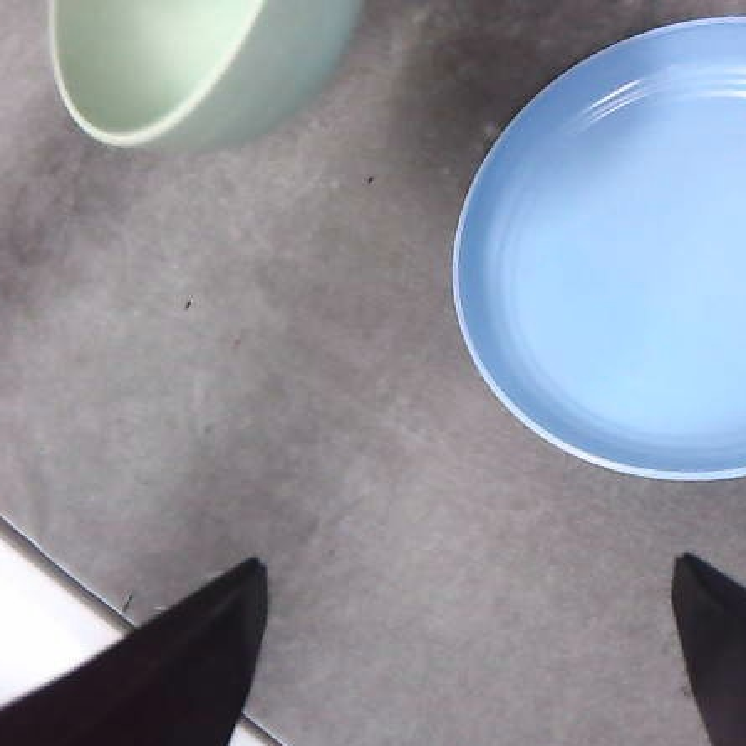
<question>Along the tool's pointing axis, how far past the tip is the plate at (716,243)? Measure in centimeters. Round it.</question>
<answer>About 22 cm.</answer>
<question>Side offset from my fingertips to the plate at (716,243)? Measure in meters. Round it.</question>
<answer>Right: 0.11 m.</answer>
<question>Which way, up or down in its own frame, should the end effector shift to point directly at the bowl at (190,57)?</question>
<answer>Up.</answer>
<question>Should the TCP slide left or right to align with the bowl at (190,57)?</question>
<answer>Left.</answer>
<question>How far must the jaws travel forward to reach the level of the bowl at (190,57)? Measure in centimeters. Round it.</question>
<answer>About 22 cm.</answer>
